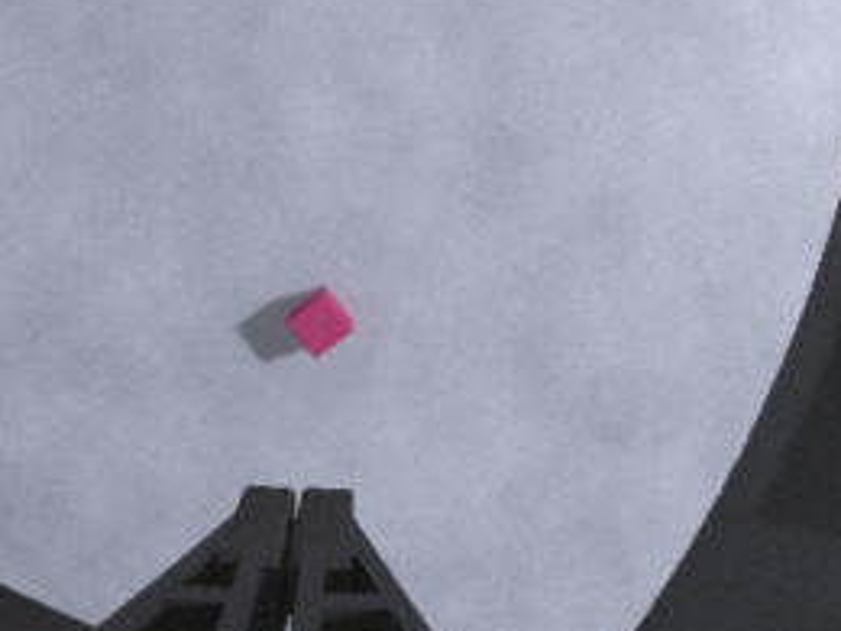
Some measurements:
Give the end-effector-frame move to the spot at pixel (596, 296), all three parts. Answer: 137 mm right; 17 mm up; 197 mm forward
gripper to the spot at pixel (260, 386): go left or go right? Answer: left
Estimate depth: the block at (321, 321). Answer: 290 mm
